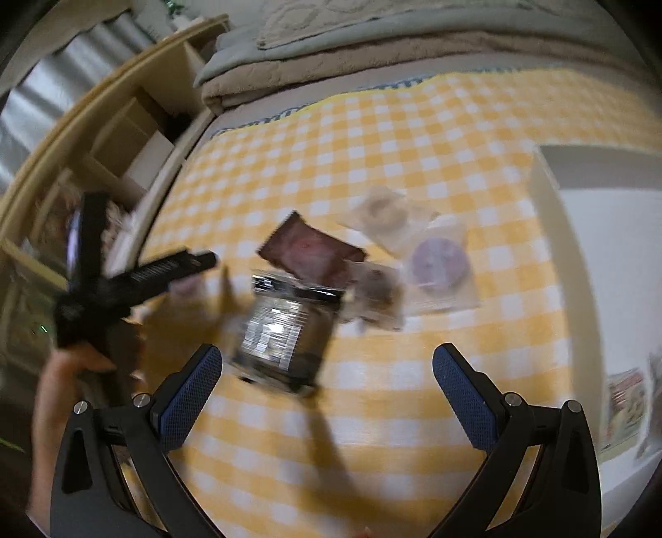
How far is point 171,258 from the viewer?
0.543 ft

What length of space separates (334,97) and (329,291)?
1.054ft

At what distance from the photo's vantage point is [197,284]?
0.251 meters

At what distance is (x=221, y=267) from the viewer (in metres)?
0.251

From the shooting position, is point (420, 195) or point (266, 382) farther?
point (420, 195)

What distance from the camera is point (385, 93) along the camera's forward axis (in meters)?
0.296

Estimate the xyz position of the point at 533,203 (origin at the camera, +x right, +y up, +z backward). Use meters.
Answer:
(0.167, 0.057, -0.153)

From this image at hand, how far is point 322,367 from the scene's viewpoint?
17.4cm

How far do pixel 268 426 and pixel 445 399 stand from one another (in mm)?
127

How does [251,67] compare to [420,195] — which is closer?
[420,195]

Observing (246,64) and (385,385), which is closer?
(385,385)

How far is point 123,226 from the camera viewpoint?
1.316 ft

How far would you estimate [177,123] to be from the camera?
2.144ft

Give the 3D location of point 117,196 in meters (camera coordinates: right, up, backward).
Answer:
(-0.510, 0.187, -0.444)

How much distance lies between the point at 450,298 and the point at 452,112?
0.227 metres

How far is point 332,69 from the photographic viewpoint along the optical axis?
0.421 meters

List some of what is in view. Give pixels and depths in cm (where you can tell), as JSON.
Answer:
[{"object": "brown packet", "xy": [310, 248], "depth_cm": 21.6}, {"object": "dark round snack", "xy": [375, 290], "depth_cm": 18.3}, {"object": "white tray", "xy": [550, 186]}, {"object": "pale ring snack", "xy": [379, 211]}, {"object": "dark silvery packet", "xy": [286, 331], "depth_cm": 16.8}]

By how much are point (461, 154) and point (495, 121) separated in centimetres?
7.8
